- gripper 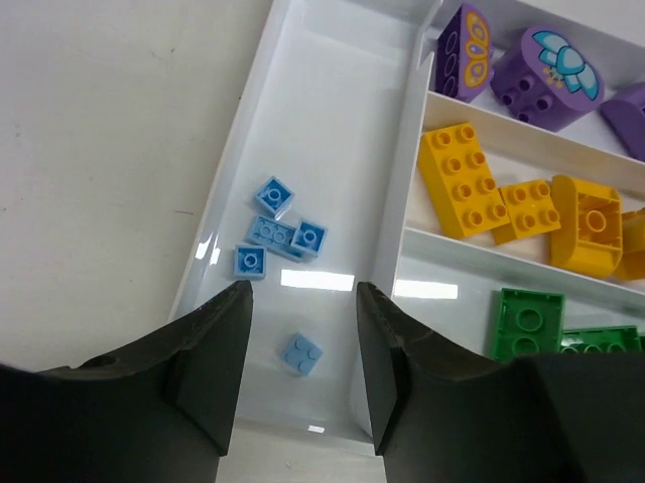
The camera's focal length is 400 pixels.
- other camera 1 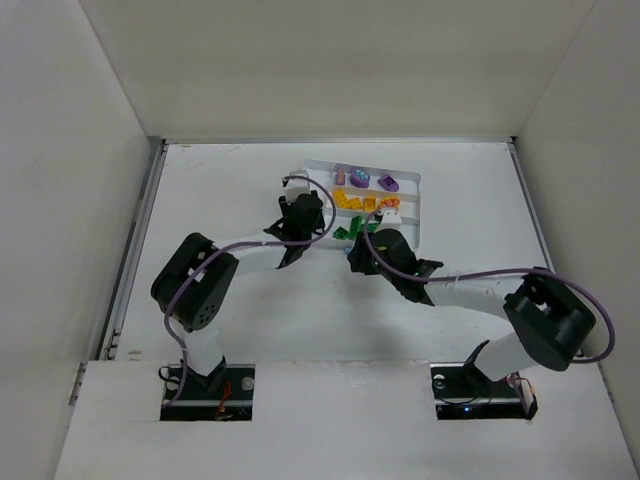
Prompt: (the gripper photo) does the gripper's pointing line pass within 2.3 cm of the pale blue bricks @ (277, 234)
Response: no

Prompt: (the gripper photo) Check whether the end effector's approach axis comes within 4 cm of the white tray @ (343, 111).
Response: yes

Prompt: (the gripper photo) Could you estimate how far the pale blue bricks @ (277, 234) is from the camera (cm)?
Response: 21.4

